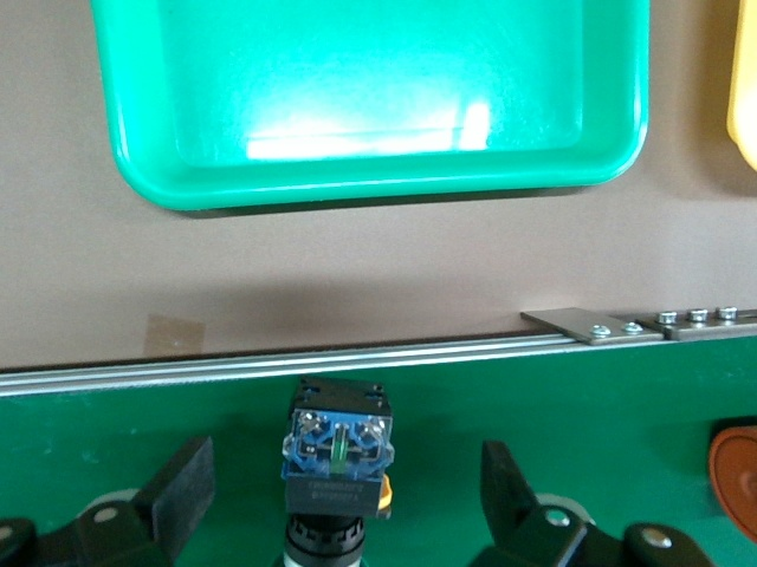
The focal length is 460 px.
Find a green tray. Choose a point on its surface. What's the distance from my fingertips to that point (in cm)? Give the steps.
Where the fingertips would meet: pixel (351, 451), depth ≈ 16.4 cm
Green tray: pixel (243, 100), depth ≈ 22.8 cm
Ahead = object depth - fingertip depth = 22.8 - 16.4 = 6.4 cm
Right of the fingertips ≈ -5.9 cm
Down from the fingertips ≈ -15.2 cm
Straight-line distance = √(ahead² + right² + down²) = √(6.4² + (-5.9)² + (-15.2)²) = 17.5 cm
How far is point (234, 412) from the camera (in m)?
0.176
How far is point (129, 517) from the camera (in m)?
0.105
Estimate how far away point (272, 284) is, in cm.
24.1
